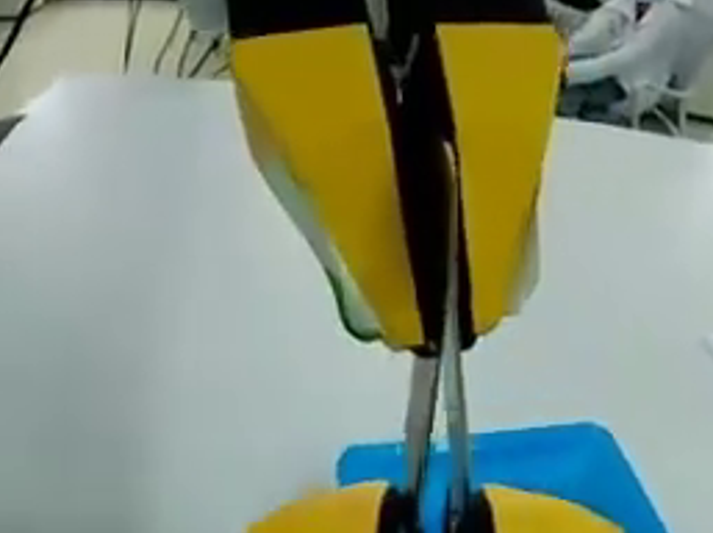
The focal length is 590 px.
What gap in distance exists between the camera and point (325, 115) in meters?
0.081

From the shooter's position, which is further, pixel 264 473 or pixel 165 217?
pixel 165 217

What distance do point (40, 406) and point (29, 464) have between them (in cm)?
3.7

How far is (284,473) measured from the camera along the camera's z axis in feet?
0.865

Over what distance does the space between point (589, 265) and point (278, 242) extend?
0.249 metres

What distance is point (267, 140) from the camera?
84 mm

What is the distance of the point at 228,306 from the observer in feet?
1.164

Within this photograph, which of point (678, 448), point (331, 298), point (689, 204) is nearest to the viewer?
point (678, 448)

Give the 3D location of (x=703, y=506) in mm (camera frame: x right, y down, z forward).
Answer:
(184, 137, 261)

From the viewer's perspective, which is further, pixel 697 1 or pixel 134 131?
pixel 697 1

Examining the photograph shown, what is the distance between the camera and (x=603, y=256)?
1.531ft

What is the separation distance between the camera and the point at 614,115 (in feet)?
6.437

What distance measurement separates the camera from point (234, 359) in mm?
320

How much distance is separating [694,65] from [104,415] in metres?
2.517

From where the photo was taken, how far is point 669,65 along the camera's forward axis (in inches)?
79.06

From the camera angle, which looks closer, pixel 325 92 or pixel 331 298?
pixel 325 92

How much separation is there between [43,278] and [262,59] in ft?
1.068

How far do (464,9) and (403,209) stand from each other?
35 millimetres

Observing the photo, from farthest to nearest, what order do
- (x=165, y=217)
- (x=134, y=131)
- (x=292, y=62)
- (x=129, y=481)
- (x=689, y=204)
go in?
1. (x=689, y=204)
2. (x=134, y=131)
3. (x=165, y=217)
4. (x=129, y=481)
5. (x=292, y=62)

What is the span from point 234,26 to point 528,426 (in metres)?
0.280

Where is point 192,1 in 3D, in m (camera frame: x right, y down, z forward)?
(-0.030, -0.045, 0.092)

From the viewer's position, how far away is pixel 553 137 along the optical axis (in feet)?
2.277

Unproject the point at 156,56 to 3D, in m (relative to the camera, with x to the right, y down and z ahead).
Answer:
(-1.090, -1.081, 2.855)
